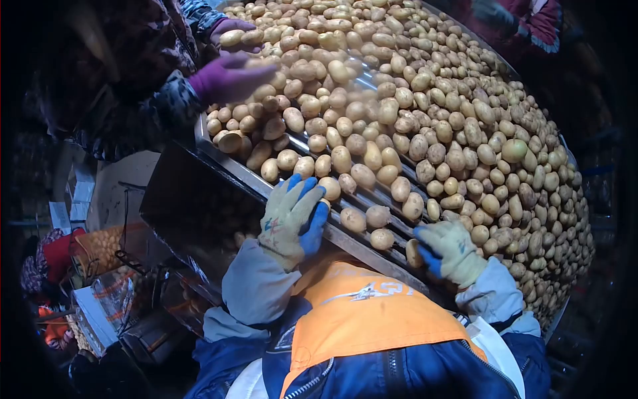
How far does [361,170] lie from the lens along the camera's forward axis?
16.33 inches

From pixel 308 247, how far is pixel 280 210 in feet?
0.23

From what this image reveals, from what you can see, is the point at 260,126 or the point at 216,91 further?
the point at 260,126

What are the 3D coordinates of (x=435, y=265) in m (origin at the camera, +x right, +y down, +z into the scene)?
(0.215, 0.130, 0.318)

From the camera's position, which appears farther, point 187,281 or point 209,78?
point 187,281

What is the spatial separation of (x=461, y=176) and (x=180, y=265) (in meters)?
0.89

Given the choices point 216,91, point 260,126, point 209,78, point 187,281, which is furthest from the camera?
point 187,281

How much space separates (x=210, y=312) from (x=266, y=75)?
44.7 centimetres

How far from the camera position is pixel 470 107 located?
1.165 ft

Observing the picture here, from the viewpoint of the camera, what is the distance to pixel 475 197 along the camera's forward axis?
0.41 meters

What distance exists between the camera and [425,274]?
41.1 centimetres

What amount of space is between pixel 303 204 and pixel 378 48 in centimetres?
47.6

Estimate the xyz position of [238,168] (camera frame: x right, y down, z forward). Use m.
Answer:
(-0.174, -0.058, 0.411)

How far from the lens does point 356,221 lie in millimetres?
415

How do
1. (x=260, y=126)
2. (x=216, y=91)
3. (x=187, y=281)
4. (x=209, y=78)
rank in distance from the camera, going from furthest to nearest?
(x=187, y=281) → (x=260, y=126) → (x=216, y=91) → (x=209, y=78)

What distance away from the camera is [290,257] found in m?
0.30

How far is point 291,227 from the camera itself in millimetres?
295

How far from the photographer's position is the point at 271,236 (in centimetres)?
29.9

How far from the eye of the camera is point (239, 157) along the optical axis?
0.43m

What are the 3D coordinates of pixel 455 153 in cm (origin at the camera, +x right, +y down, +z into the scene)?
(30.7, -9.6, 37.9)

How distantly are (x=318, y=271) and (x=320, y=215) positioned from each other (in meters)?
0.19

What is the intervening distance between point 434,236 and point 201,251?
58.3 cm
